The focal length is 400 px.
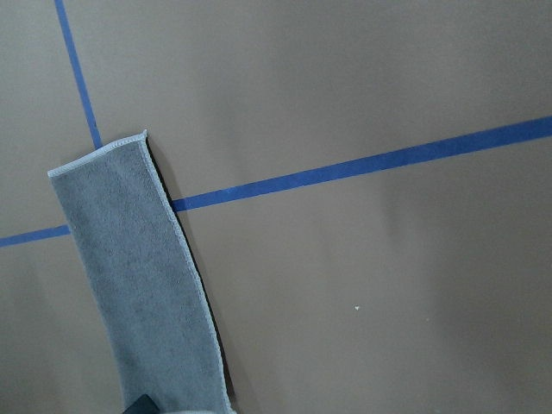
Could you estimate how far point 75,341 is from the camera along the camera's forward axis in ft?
1.406

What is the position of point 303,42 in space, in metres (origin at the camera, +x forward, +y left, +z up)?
(0.255, -0.017, 0.104)

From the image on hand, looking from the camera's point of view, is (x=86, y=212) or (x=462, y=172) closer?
(x=462, y=172)

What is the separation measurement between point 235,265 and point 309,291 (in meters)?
0.062

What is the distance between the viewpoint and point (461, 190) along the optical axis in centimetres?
22.9

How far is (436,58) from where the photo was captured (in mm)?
222

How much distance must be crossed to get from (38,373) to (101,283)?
0.196 meters

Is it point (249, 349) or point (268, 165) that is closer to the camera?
point (268, 165)

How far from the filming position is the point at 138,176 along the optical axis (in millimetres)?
340

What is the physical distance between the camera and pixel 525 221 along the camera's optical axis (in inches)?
8.56

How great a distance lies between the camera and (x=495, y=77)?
211 mm

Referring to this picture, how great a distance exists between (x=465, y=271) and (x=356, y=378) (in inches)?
4.36

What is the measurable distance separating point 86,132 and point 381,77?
10.44 inches

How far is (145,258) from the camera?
35.0 cm

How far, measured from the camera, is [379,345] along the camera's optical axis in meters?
0.271

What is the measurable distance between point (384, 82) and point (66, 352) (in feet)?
1.411

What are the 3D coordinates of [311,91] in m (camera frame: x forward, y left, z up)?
(0.258, -0.023, 0.074)

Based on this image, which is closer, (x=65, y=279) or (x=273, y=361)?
(x=273, y=361)

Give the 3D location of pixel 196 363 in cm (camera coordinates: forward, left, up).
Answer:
(34.8, 7.0, -13.8)

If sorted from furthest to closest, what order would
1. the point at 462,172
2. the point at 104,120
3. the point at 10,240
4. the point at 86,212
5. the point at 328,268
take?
the point at 10,240
the point at 86,212
the point at 104,120
the point at 328,268
the point at 462,172

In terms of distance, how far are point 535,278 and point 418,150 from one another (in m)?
0.095

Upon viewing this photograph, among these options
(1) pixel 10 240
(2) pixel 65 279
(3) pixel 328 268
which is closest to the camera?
(3) pixel 328 268

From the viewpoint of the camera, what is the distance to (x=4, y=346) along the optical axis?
50.3cm
